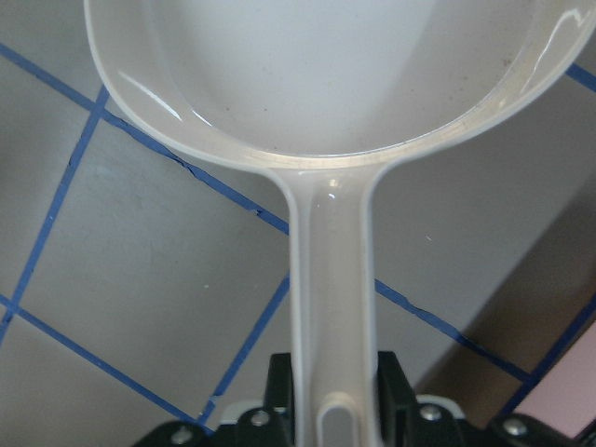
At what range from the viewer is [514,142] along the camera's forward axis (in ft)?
1.18

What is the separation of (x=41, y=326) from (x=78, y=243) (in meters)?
0.11

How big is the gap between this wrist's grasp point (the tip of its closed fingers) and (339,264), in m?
0.04

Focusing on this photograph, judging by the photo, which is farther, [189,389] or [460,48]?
[189,389]

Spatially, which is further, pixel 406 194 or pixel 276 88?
pixel 406 194

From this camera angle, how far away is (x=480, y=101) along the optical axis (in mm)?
204

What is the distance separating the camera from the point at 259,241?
0.41 meters

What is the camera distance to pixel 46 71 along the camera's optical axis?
41.2 centimetres

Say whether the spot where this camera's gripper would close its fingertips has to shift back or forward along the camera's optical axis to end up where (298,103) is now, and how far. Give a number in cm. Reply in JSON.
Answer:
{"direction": "forward", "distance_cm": 6.3}

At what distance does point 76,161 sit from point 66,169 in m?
0.01

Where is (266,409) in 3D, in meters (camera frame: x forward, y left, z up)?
(0.117, 0.009, -0.050)

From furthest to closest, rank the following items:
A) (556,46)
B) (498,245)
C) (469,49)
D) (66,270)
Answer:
(66,270) → (498,245) → (469,49) → (556,46)

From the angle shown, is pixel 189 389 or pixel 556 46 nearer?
pixel 556 46

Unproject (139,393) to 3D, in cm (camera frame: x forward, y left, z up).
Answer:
(46.8, 17.4, -18.4)

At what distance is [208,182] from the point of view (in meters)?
0.41

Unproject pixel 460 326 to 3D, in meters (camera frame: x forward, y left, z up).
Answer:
(0.399, -0.148, -0.095)

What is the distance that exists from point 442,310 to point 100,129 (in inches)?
14.37

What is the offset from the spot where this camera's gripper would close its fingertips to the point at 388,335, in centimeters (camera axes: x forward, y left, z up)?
(25.1, -7.3, -4.9)

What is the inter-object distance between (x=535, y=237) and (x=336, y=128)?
9.75 inches

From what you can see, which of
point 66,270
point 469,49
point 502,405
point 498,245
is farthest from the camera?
point 66,270

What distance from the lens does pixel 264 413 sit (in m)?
0.11

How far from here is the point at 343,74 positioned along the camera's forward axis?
220 mm

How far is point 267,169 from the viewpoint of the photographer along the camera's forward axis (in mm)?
161

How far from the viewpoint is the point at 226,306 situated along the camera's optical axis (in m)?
0.43

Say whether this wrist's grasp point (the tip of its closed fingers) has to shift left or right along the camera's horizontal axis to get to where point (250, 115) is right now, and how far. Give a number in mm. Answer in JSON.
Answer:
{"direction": "left", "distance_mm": 37}

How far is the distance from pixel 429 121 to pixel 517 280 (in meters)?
0.24

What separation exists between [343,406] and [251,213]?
0.924 feet
